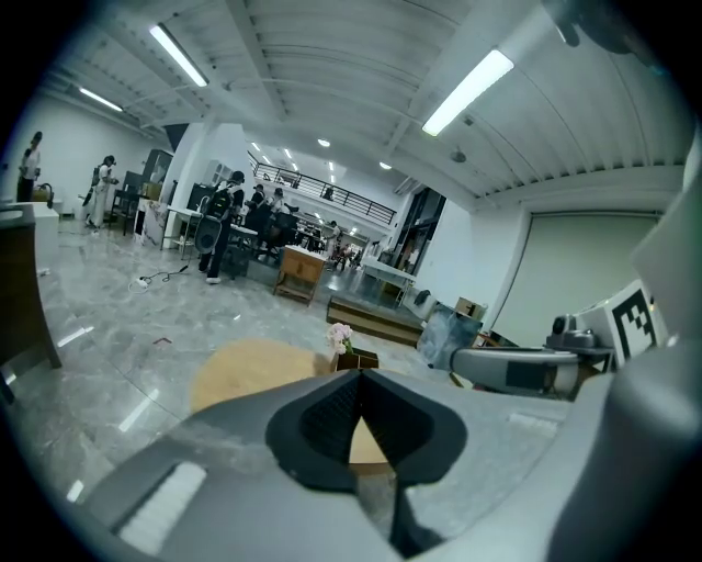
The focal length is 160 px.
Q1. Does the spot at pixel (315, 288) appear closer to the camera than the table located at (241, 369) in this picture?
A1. no

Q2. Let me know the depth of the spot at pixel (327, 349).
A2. 156 cm

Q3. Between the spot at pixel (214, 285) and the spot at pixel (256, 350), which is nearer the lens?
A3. the spot at pixel (256, 350)

